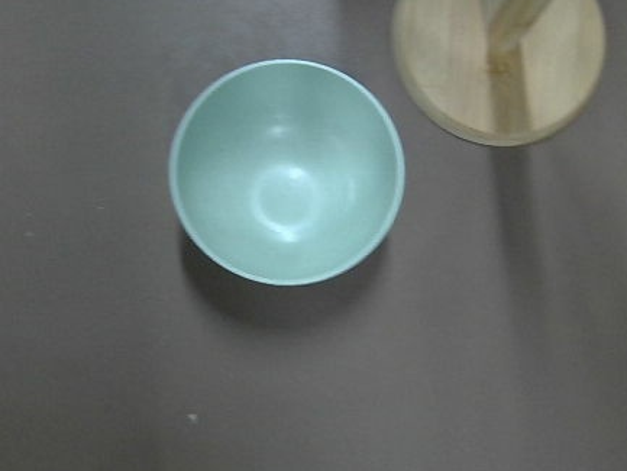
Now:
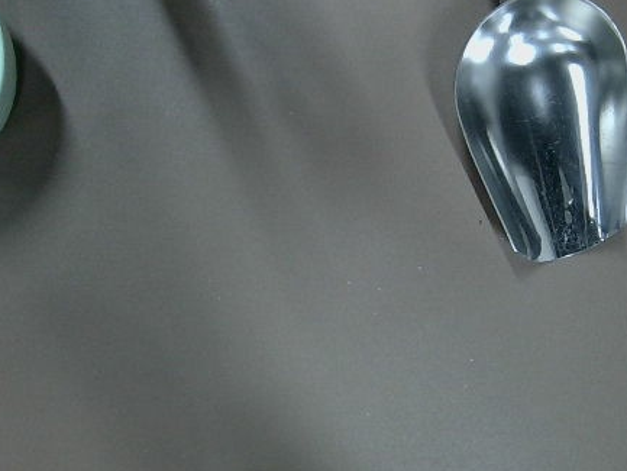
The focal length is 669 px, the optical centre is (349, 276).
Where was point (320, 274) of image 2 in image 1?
[562, 456]
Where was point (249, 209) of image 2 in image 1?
[518, 380]
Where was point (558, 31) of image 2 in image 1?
out of view
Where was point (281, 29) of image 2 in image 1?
[585, 239]
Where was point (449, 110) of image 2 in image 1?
out of view
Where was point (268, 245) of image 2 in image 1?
[525, 417]
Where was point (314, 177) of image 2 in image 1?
[579, 370]
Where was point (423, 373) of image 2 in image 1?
out of view
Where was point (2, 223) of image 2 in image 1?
[304, 326]
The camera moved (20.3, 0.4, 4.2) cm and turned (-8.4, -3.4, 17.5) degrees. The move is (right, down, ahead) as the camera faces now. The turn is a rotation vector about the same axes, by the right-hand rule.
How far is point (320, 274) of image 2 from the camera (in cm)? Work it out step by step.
Match in image 1: (562, 456)
Lens distortion: small
Without the rotation = (562, 456) rotated by (8.4, 3.4, -17.5) degrees = (631, 281)
Parallax in x = 631 - 320 = 311 px
Pixels from centre = 631 - 349 = 282 px
Depth = (focal length * move right - pixels from centre * move ahead) / parallax = (669 * 20.3 - 282 * 4.2) / 311 = (13580.7 - 1184.4) / 311 = 12396.3 / 311 = 39.9 cm
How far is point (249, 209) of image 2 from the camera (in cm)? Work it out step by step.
Match in image 1: (518, 380)
Lens distortion: small
Without the rotation = (518, 380) rotated by (8.4, 3.4, -17.5) degrees = (568, 221)
Parallax in x = 568 - 249 = 319 px
Pixels from centre = 568 - 349 = 219 px
Depth = (focal length * move right - pixels from centre * move ahead) / parallax = (669 * 20.3 - 219 * 4.2) / 319 = (13580.7 - 919.8) / 319 = 12660.9 / 319 = 39.7 cm
